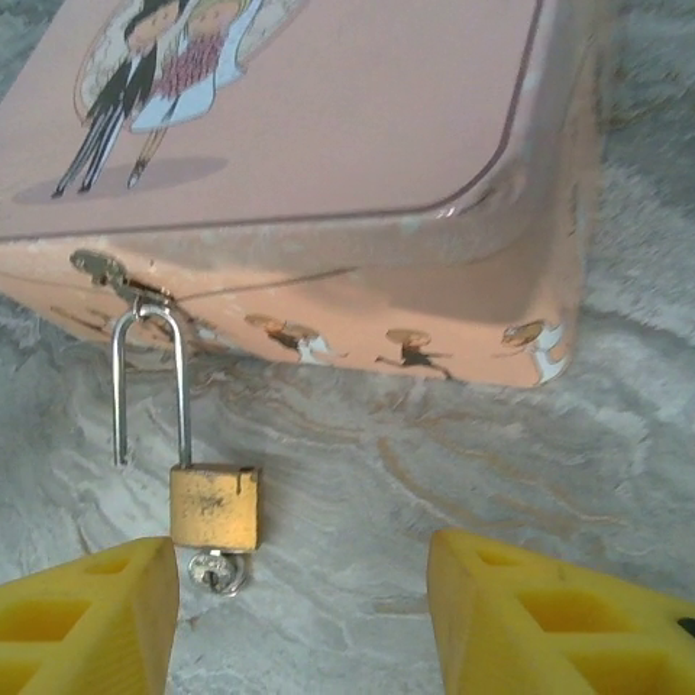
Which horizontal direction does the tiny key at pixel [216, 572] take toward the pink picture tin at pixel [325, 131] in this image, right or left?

Right.

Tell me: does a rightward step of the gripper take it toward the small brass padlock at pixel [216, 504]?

No.

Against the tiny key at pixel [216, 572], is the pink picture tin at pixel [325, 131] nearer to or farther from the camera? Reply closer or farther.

Closer.

